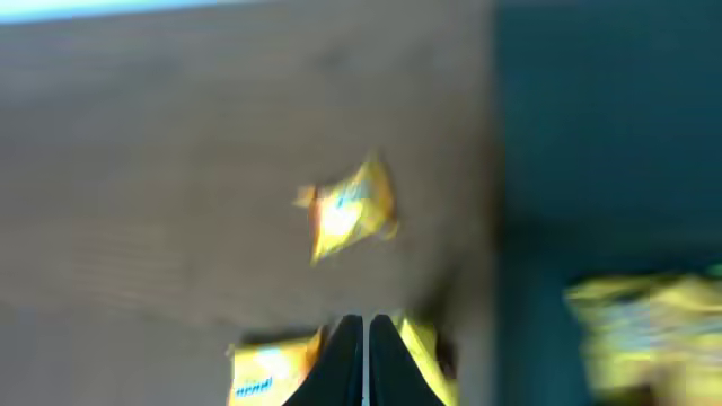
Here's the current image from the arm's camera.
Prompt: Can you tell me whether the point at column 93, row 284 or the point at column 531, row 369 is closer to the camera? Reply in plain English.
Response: Should be the point at column 531, row 369.

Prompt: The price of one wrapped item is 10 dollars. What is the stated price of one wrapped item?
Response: 10 dollars

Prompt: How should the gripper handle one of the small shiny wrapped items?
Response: Gently, by its edges, without crushing it.

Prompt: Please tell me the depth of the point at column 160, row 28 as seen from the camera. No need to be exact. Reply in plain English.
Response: The camera is 42cm from the point at column 160, row 28.

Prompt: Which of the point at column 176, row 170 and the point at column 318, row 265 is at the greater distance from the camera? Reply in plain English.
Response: The point at column 176, row 170 sits farther back.

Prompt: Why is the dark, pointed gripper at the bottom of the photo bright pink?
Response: It is not pink; it is black.

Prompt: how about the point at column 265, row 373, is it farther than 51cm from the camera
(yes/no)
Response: No

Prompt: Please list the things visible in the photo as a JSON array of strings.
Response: ["shiny yellow wrapped items", "black gripper fingers", "brownish-grey surface", "dark teal area"]

